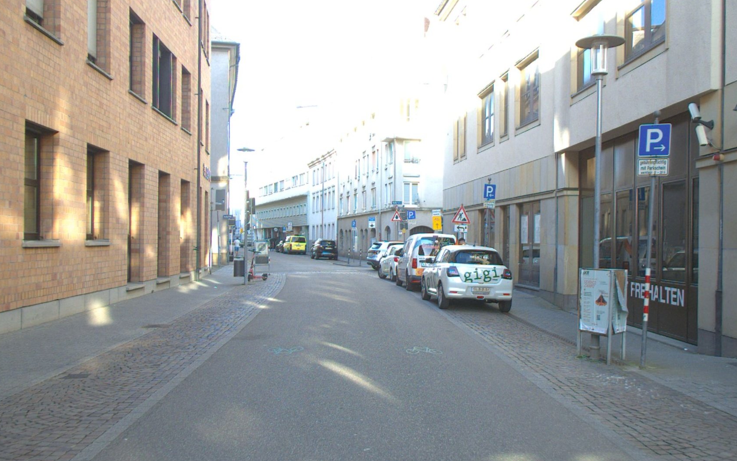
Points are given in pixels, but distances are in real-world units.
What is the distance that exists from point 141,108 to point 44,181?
19.6 ft

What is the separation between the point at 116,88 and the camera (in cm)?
1711

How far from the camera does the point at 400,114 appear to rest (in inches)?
1981

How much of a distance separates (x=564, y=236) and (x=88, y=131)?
12200 mm

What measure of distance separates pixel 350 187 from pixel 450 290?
45.6 m

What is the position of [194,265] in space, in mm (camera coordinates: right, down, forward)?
(-6506, 1241, 26363)

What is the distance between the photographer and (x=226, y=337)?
11842mm

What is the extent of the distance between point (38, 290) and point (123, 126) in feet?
19.6

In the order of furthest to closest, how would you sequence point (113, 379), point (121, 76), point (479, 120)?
1. point (479, 120)
2. point (121, 76)
3. point (113, 379)

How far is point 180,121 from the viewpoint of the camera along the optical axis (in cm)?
2396

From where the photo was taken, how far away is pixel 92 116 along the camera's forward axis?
15.5 m

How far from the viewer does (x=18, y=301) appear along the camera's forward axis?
12.0 meters

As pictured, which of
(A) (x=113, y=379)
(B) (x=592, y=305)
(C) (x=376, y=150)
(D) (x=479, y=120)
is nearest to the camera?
(A) (x=113, y=379)

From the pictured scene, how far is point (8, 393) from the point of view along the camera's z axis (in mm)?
7575

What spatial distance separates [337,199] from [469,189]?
127 feet

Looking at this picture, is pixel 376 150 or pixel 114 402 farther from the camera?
pixel 376 150

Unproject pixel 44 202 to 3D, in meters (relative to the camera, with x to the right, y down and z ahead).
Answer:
(-6.30, -0.53, 13.73)

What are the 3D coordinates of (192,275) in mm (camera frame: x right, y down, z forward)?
(-6511, 1603, 26053)

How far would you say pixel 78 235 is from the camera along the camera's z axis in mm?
14718

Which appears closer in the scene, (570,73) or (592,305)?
(592,305)

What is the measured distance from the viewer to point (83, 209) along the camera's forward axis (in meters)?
15.0

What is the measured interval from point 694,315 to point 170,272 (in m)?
15.9

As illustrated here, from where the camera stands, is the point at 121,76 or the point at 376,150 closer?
the point at 121,76
